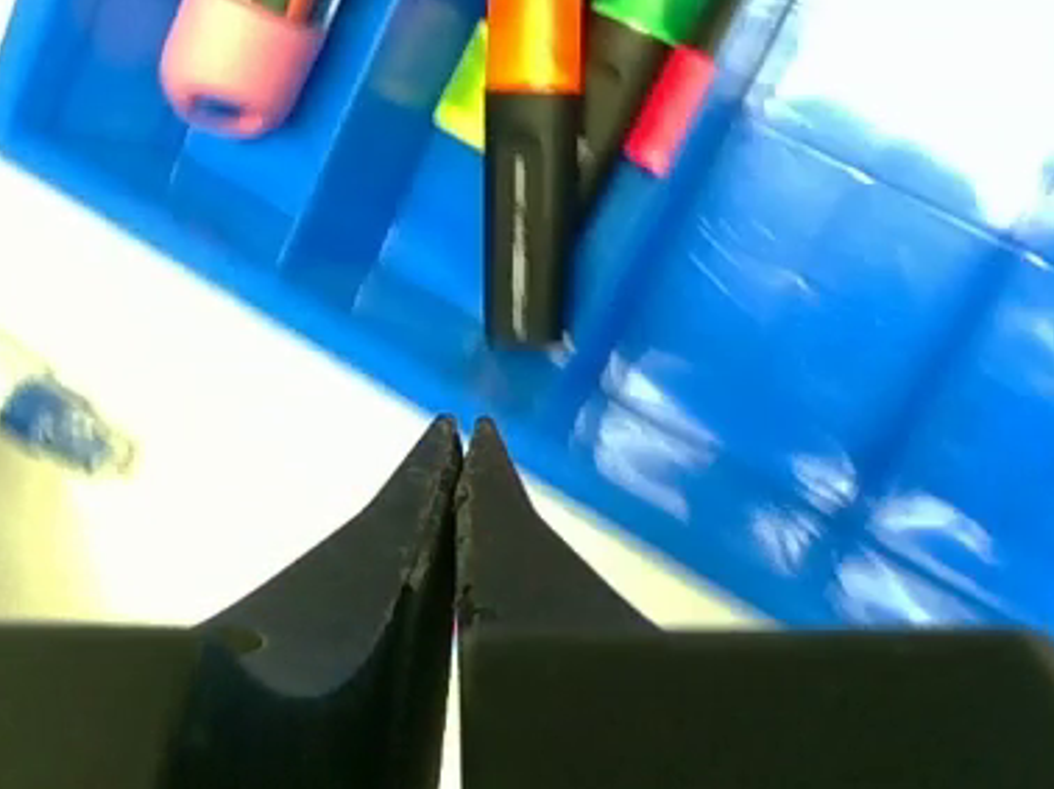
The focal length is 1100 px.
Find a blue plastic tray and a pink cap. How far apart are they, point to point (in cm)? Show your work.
Blue plastic tray: pixel (994, 319), depth ≈ 29.1 cm
Pink cap: pixel (238, 57), depth ≈ 31.6 cm
Gap across the image ≈ 22.2 cm
Depth gap = 31.6 - 29.1 = 2.5 cm
Straight-line distance = √(gap across the image² + depth gap²) = √(22.2² + 2.5²) = 22.3 cm
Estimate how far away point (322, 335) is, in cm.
26.9
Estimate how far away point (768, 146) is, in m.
0.31
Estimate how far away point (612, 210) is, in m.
0.32
